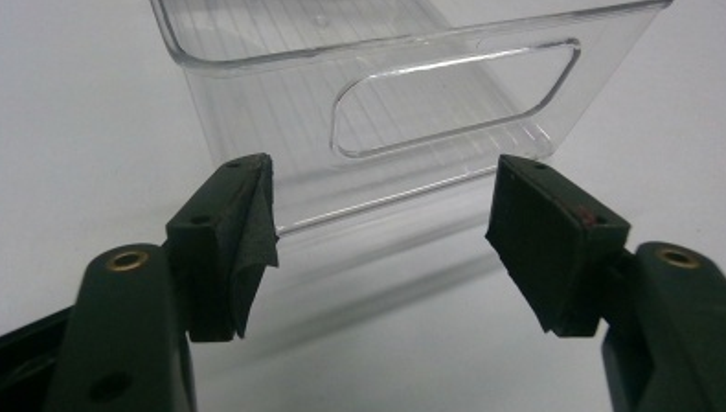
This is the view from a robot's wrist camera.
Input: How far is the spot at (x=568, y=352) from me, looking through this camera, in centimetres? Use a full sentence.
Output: The z-distance from the camera to the spot at (x=568, y=352) is 14.3 centimetres.
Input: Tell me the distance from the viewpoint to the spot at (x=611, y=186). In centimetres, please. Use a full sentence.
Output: From the lens, the spot at (x=611, y=186) is about 19.1 centimetres away.
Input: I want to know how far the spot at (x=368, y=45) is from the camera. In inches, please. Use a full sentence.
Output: In this image, the depth of the spot at (x=368, y=45) is roughly 3.7 inches.
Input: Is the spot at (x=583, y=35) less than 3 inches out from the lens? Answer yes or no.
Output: No.
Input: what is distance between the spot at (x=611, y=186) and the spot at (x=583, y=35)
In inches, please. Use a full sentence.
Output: Measured in 3D, the distance from the spot at (x=611, y=186) to the spot at (x=583, y=35) is 3.7 inches.
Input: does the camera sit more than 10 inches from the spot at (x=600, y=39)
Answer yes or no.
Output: No.
